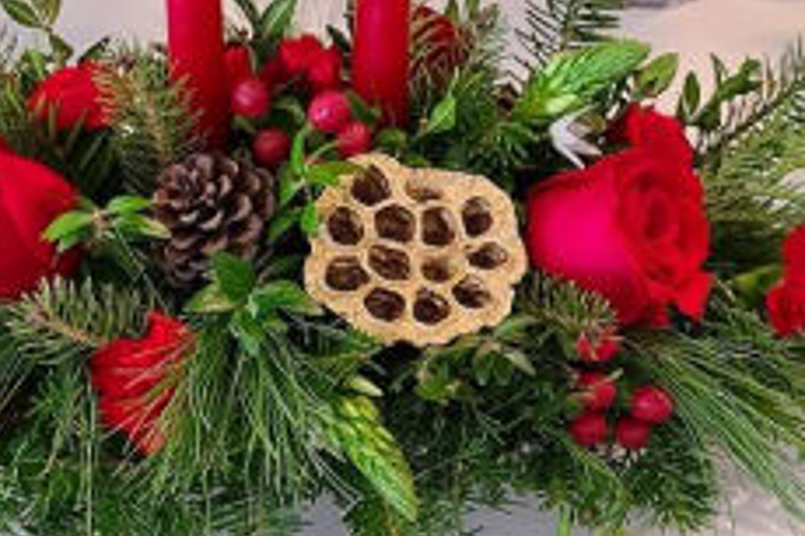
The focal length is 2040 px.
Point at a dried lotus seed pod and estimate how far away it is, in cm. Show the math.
Location: (414, 253)
Endpoints: (313, 239), (526, 264)
Size in pixels = √((526 - 313)² + (264 - 239)²) = 214 px
True size ≈ 7.5 cm
Depth = focal length · true size / size in pixels = 2040 · 7.5 / 214 = 71.5 cm
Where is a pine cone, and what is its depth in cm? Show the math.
Location: (211, 211)
Endpoints: (169, 278), (246, 159)
Size in pixels = √((246 - 169)² + (278 - 159)²) = 142 px
True size ≈ 5.1 cm
Depth = focal length · true size / size in pixels = 2040 · 5.1 / 142 = 73.3 cm
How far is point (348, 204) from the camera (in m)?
0.72
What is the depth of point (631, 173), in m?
0.72
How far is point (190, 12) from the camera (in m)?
0.73
